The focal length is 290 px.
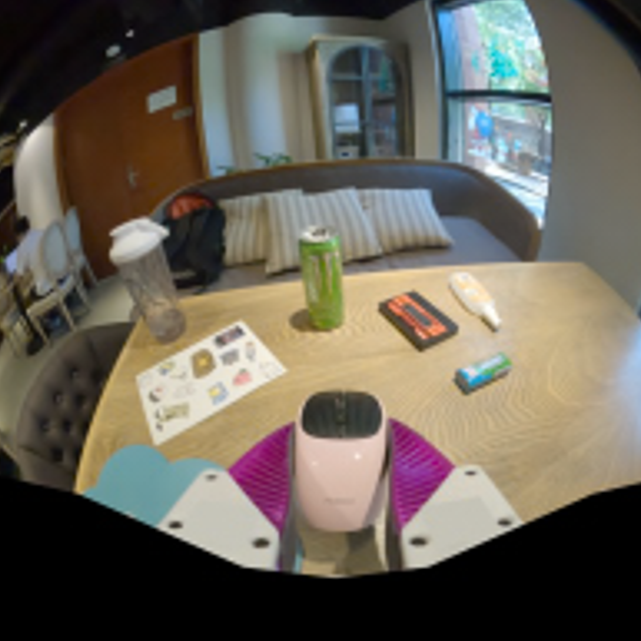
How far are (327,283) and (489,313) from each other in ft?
0.898

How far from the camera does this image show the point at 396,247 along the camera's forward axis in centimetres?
111.8

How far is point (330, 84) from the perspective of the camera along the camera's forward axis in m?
1.797

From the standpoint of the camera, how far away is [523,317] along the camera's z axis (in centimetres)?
43.0

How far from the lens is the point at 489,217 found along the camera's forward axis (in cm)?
117.6

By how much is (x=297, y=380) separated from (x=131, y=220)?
3.114 metres

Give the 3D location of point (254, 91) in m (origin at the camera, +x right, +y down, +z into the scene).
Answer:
(-0.640, -2.068, 1.960)

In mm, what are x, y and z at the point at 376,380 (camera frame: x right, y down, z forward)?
(73, 78, 370)

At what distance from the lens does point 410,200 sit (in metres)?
1.217

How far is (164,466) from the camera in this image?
28.5 centimetres

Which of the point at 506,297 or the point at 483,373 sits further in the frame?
the point at 506,297

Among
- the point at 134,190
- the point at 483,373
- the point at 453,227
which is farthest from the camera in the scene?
the point at 134,190

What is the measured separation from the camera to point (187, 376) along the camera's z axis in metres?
0.405

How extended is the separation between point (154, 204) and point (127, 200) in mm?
342

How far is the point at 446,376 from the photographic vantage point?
359mm

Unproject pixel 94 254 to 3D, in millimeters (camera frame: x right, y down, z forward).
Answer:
(-2635, -743, 2506)

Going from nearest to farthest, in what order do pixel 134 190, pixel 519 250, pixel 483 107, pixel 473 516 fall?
1. pixel 473 516
2. pixel 519 250
3. pixel 483 107
4. pixel 134 190

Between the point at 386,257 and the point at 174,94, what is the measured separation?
2.732 m

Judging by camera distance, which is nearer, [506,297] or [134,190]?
[506,297]

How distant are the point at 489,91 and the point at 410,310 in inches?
73.47

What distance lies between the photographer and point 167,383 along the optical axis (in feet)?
1.304

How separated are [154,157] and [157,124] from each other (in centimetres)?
36.5

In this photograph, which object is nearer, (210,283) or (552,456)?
(552,456)
